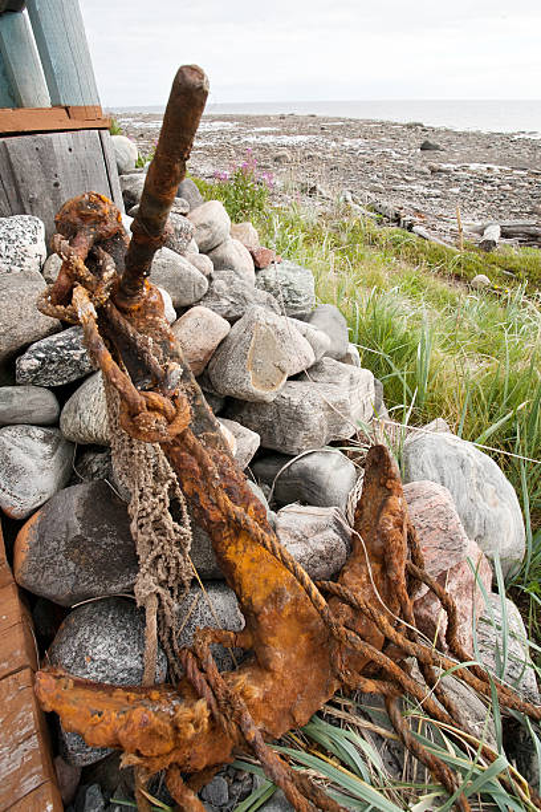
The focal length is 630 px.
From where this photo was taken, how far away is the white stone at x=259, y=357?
1.44 m
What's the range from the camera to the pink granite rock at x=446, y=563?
1.24 m
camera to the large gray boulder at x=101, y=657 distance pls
1.06 m
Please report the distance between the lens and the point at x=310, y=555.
1.21 m
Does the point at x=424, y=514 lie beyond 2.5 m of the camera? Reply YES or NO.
NO
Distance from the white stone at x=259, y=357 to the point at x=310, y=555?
0.47 m
